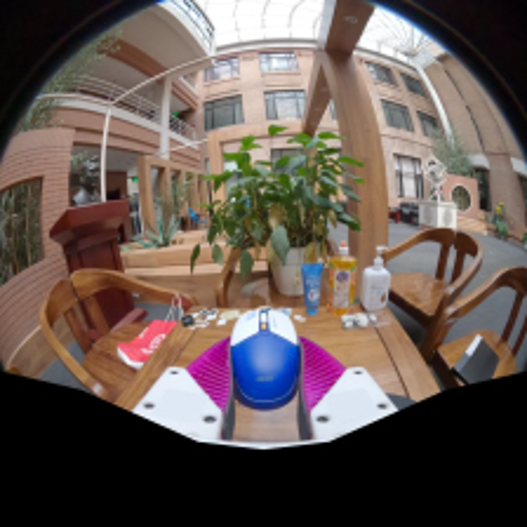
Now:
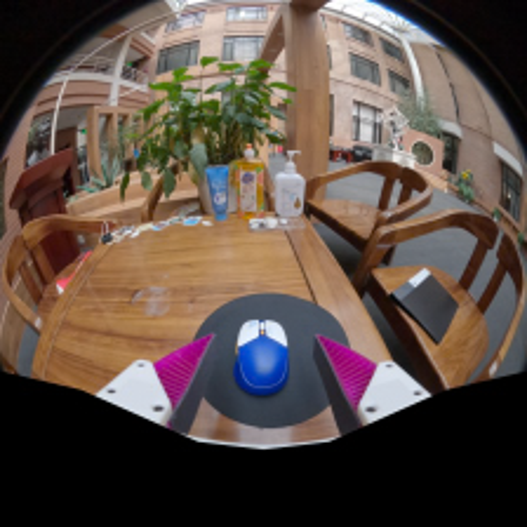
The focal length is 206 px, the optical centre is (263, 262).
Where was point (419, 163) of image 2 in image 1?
[461, 210]
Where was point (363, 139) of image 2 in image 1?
[407, 195]
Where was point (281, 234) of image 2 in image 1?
[372, 332]
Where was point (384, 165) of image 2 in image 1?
[440, 232]
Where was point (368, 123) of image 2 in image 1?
[409, 177]
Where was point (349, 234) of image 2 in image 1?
[415, 311]
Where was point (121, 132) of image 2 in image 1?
[175, 189]
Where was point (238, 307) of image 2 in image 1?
hidden
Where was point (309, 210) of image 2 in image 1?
hidden
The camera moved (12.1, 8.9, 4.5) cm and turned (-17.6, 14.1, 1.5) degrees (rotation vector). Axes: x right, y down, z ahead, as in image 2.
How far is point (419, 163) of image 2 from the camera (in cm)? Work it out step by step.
Same point in image 1: (461, 210)
Lens distortion: too large to triangulate
Depth by eye ≈ 523.9 cm
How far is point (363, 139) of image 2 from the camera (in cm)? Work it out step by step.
Same point in image 1: (407, 195)
Lens distortion: too large to triangulate
Depth by eye ≈ 613.3 cm
